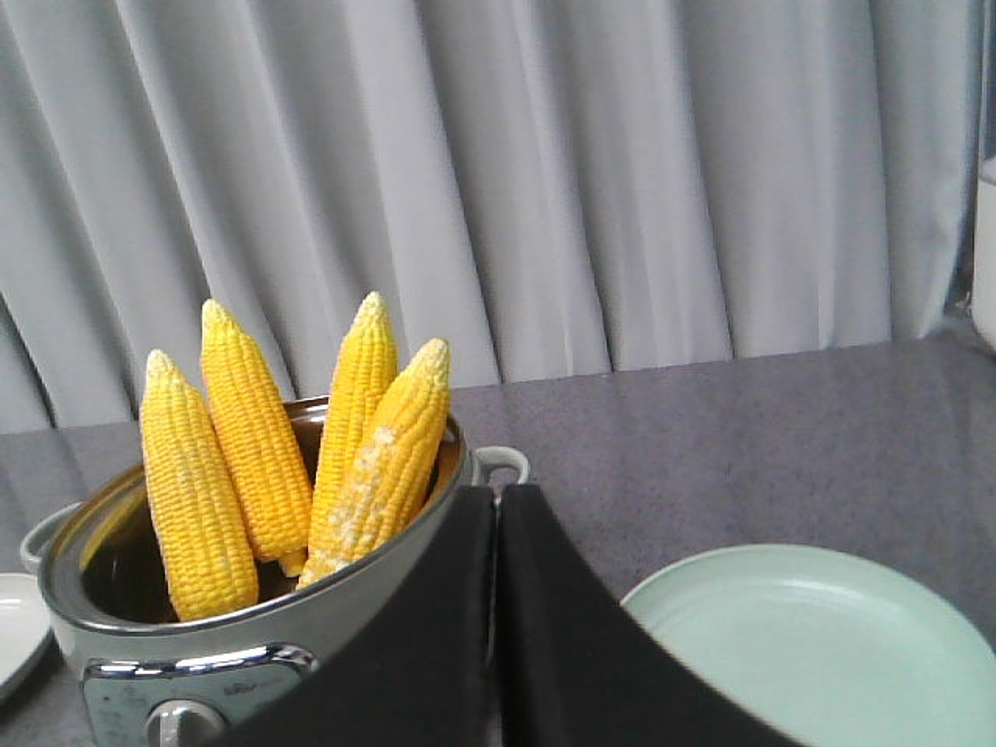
- If you stood where the camera is, facing the same way, which way, right or left, would you turn your head to look straight at the green plate at pixel (842, 652)?
- Right.
- To shove the green plate at pixel (842, 652) toward the middle of the image, which side of it do you press on, left or right?
- Right.
